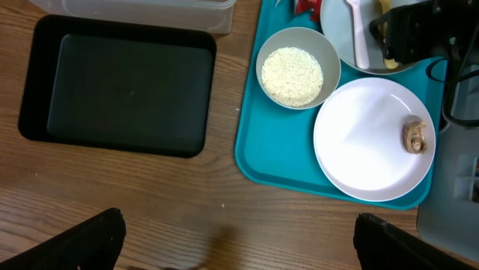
Query: What's the minimum gripper opening that fits around the white plate near 368,165? Roughly is fine.
Result: About 182 mm across.
Query: What is the distance between the camera and the white plastic fork? Roughly is fine.
Result: Maybe 388 mm.
Query: Find the distance between the white plate near 368,165 and the camera. Roughly is fine.
Result: Depth: 378 mm.
